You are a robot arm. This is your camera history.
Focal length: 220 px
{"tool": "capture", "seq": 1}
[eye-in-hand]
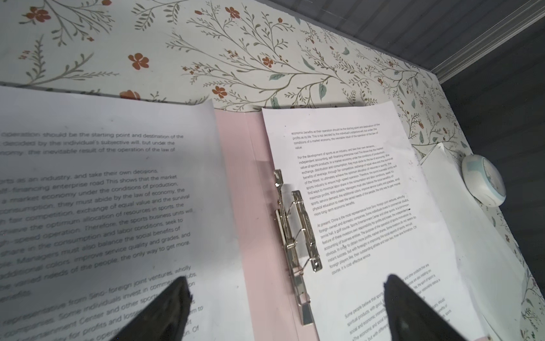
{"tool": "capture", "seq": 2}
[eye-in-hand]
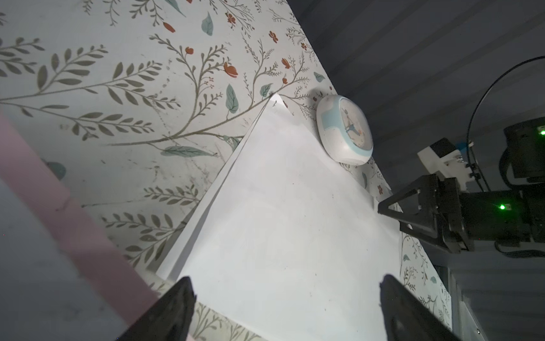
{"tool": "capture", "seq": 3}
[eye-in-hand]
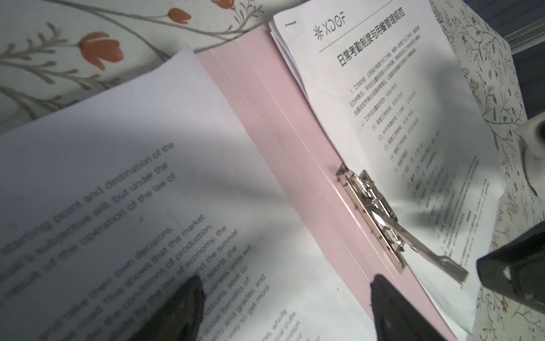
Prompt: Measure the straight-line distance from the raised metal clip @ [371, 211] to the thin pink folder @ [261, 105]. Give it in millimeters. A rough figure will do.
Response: 107 millimetres

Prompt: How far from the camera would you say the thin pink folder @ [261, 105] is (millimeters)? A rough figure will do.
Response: I'd say 129 millimetres.

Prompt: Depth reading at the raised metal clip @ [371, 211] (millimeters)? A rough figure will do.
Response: 157 millimetres from the camera.

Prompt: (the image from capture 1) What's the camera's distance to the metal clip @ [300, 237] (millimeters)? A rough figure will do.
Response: 213 millimetres from the camera.

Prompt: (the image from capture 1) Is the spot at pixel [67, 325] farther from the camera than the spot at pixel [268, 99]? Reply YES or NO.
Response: NO.

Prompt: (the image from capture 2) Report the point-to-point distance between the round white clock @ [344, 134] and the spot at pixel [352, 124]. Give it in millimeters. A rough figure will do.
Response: The distance is about 34 millimetres.

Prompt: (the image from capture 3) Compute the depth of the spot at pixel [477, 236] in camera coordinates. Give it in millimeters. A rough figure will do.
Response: The spot at pixel [477, 236] sits about 223 millimetres away.

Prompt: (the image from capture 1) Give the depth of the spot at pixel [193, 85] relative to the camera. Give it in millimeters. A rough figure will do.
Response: 224 millimetres.

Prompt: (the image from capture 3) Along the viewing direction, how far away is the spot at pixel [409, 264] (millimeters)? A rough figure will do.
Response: About 168 millimetres from the camera.

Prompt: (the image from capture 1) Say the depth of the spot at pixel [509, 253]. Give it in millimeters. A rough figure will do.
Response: Somewhere near 426 millimetres.

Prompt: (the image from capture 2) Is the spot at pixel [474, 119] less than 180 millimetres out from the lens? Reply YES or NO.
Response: NO.

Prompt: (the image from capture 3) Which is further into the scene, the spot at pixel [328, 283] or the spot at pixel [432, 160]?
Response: The farther one is the spot at pixel [432, 160].

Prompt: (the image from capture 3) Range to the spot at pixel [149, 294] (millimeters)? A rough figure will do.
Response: About 94 millimetres from the camera.

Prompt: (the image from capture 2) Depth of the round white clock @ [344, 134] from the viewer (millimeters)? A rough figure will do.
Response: It's about 274 millimetres away.

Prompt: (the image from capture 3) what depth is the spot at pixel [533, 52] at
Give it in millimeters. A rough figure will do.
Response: Estimated at 505 millimetres.

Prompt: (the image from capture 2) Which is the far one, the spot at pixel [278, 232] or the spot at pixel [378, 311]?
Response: It's the spot at pixel [378, 311].

